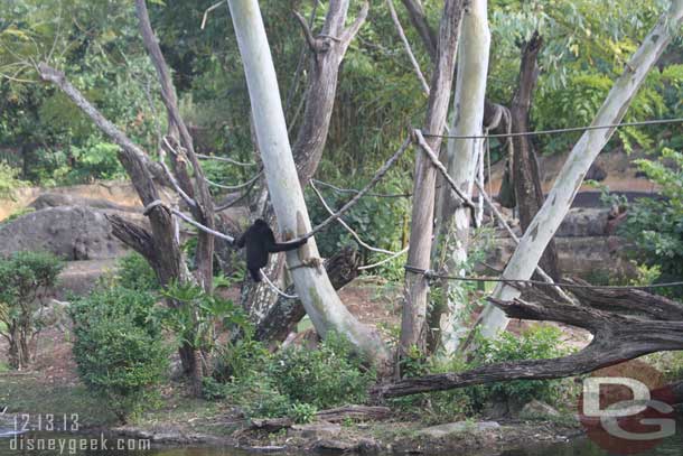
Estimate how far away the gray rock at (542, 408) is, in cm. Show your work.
Edges: (519, 413), (559, 412)
Real size: about 34.6 cm
Size in the image = sqrt((559 - 519)^2 + (413 - 412)^2) = 40 px
Focal length: about 1710 px
Distance from the camera = focal length * real size / size in the image = 1710 * 34.6 / 40 = 1479.2 cm
